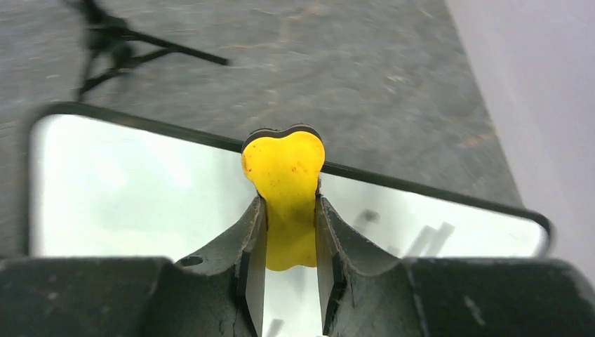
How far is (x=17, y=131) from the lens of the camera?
27.3 cm

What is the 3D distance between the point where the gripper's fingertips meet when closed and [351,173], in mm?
37

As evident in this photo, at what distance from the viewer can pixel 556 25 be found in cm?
36.5

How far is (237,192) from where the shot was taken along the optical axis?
15.9 cm

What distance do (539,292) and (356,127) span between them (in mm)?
334

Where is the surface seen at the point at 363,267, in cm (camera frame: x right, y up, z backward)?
(1.5, -2.2, -6.9)

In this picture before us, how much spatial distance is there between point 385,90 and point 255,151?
0.302 metres

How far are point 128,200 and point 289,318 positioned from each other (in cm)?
11.5

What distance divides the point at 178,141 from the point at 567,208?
0.448 m

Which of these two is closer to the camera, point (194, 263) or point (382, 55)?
point (194, 263)

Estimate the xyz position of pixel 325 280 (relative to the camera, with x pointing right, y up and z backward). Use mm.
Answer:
(9, -36, -97)

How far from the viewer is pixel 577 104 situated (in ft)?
1.152

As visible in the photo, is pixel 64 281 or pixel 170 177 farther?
pixel 170 177

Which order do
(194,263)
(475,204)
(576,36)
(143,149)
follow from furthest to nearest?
(576,36) → (475,204) → (143,149) → (194,263)

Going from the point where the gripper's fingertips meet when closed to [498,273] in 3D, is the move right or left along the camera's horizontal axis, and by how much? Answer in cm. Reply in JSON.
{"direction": "right", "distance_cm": 2.4}

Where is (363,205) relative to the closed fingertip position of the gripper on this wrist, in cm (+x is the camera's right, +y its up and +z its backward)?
(3.9, -0.3, -1.8)

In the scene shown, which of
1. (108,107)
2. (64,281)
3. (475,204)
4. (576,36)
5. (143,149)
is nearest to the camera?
(64,281)

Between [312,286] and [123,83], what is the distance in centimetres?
27.6

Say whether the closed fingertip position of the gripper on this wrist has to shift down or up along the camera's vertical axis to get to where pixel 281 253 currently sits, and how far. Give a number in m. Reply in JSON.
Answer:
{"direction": "down", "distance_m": 0.025}

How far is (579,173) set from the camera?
352 millimetres

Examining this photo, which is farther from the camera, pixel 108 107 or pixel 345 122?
pixel 345 122

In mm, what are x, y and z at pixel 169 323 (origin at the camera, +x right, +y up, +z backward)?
(-17, -20, -40)

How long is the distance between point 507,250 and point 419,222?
0.061 metres

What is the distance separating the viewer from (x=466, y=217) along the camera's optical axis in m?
0.178

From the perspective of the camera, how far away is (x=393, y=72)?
39.7 cm

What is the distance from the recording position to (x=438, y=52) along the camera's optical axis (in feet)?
1.408

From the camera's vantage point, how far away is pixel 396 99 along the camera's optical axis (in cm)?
38.5
